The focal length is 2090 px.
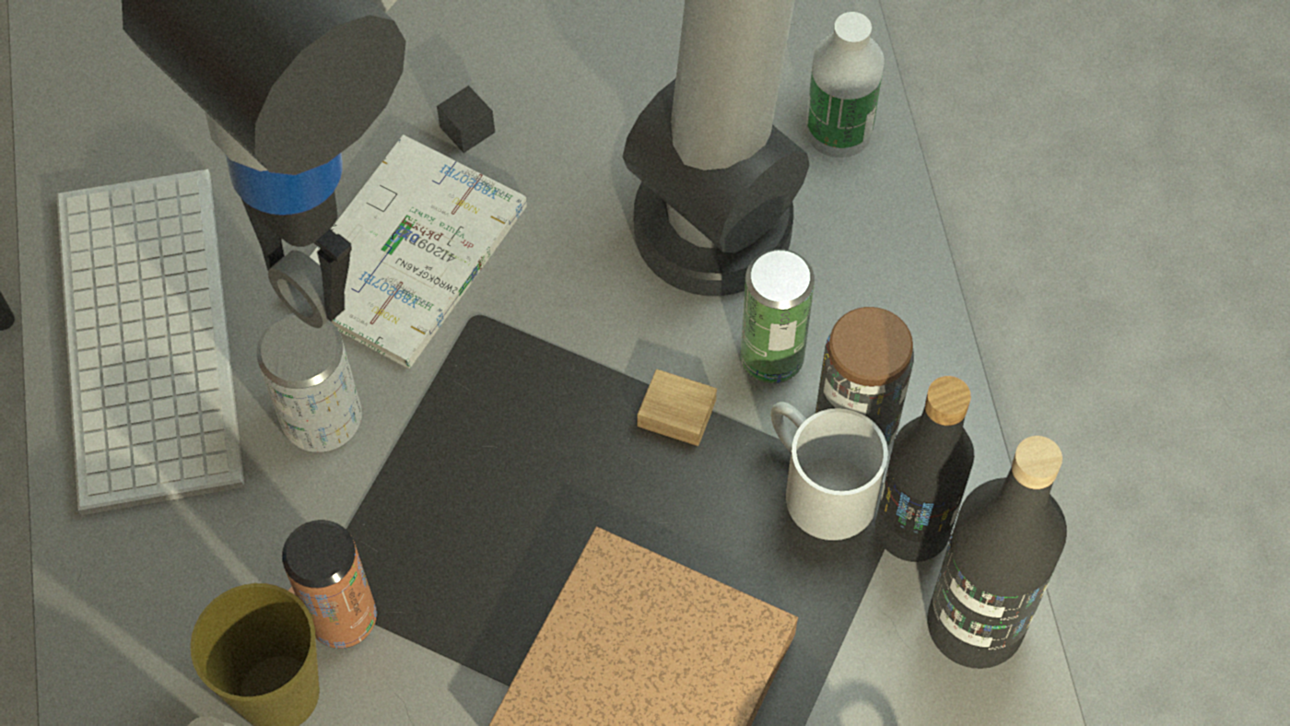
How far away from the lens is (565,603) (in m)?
1.580

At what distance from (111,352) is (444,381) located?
0.273 metres

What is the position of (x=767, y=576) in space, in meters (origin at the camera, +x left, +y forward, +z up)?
(-0.095, 1.630, -0.167)

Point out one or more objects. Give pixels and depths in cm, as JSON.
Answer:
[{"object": "book", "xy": [417, 246], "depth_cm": 175.6}]

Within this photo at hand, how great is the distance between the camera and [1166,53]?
8.614ft

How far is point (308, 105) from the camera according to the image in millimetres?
1080

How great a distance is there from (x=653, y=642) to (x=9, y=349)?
3.849 ft

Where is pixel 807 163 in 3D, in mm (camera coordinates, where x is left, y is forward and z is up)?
(-131, 1677, 160)

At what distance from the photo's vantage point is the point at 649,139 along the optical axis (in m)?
1.657

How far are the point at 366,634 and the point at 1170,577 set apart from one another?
1.057 m

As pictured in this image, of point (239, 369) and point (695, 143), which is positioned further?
point (239, 369)

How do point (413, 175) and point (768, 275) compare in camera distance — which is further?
point (413, 175)

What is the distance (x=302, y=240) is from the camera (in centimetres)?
123.8

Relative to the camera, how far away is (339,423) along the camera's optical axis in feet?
5.415

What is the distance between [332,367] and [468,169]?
281 millimetres

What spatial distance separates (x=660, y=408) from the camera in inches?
65.87

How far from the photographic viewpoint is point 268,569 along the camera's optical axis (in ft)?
5.372

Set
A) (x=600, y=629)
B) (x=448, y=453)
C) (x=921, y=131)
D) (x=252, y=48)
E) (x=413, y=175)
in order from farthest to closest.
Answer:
(x=921, y=131) > (x=413, y=175) > (x=448, y=453) > (x=600, y=629) > (x=252, y=48)
